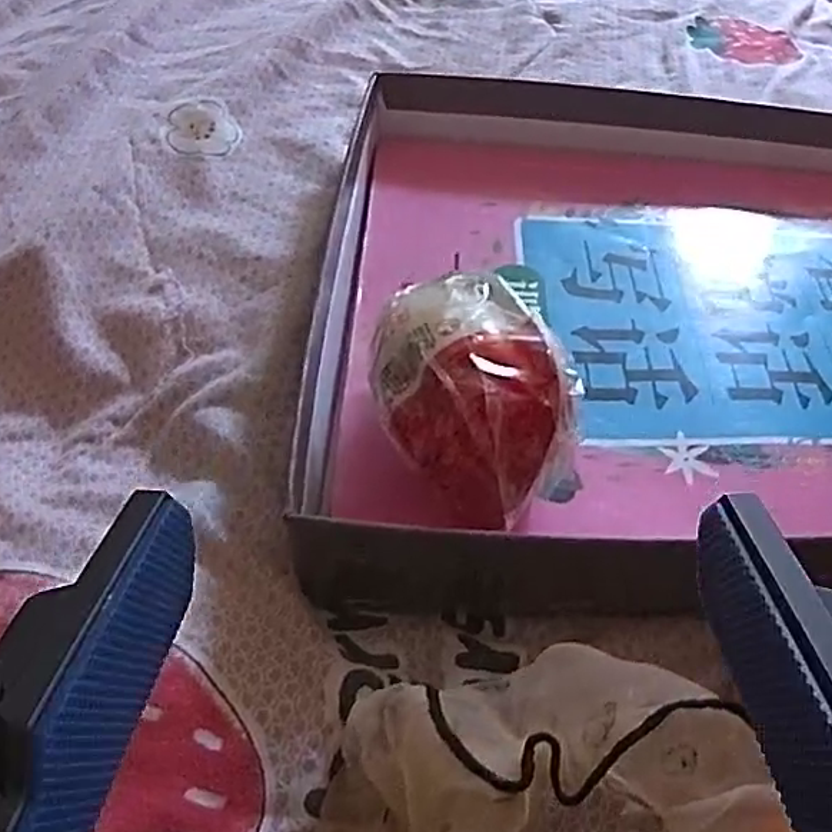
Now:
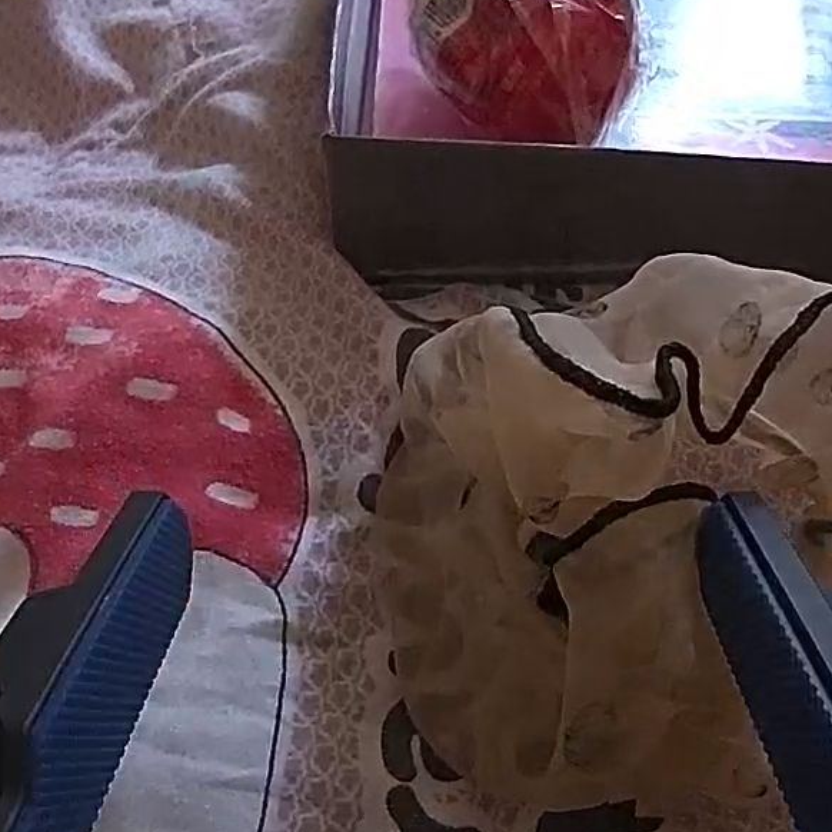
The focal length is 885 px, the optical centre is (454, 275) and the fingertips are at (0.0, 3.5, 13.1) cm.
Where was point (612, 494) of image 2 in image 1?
out of view
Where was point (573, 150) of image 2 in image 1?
[494, 535]
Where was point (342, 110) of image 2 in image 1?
[303, 481]
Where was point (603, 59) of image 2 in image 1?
[533, 438]
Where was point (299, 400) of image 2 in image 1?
[261, 726]
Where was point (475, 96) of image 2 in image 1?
[419, 464]
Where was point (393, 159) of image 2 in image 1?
[343, 533]
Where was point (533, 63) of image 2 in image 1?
[469, 447]
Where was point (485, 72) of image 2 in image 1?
[427, 446]
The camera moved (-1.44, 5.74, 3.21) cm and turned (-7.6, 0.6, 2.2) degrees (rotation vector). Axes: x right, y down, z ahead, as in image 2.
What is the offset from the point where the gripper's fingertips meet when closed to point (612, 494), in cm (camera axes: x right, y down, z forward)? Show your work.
In image 1: out of view, so can't triangulate
Depth: about 11.7 cm
Right of the camera: about 2.2 cm
Down from the camera: about 3.0 cm
From the fingertips = (right, down, depth) - fingertips = (2.2, 3.0, 11.7) - (0.0, 3.5, 13.1) = (2.2, -0.5, -1.4) cm
Would closing now pinch that exact spot? maybe
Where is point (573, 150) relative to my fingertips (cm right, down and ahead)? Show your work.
In image 1: (494, 535)
Lens distortion: small
Without the rotation = (494, 535) rotated by (7.6, -0.6, -2.2) degrees = (491, 410)
Parallax in y = 410 - 150 = 260 px
Pixels from centre = 410 - 275 = 135 px
Depth = (focal length * move down - pixels from centre * move ahead) / parallax = (885 * 5.74 - 135 * 3.21) / 260 = (5079.9 - 433.35) / 260 = 4646.55 / 260 = 17.9 cm
Right of the camera = (x - centre x) * depth / focal length = (573 - 454) * 17.9 / 885 = 2.4 cm
Down from the camera = (y - centre y) * depth / focal length = (150 - 275) * 17.9 / 885 = -2.5 cm
From the fingertips = (right, down, depth) - fingertips = (2.4, -2.5, 17.9) - (0.0, 3.5, 13.1) = (2.4, -6.0, 4.8) cm
Would closing now pinch that exact spot? no
